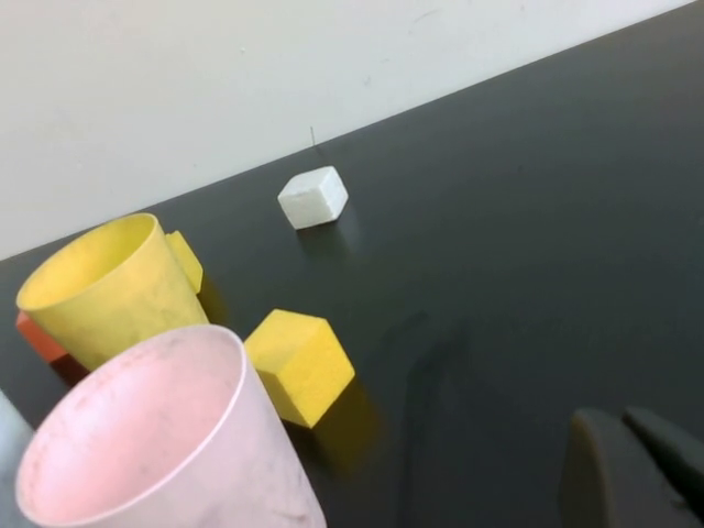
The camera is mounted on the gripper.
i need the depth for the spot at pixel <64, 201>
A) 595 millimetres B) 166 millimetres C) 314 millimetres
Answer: A)
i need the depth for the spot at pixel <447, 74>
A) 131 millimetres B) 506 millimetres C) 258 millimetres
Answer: B)
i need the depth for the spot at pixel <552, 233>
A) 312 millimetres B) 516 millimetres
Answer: A)
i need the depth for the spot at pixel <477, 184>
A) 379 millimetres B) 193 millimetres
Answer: A)
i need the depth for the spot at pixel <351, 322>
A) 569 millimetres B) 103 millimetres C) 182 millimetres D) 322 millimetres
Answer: D)
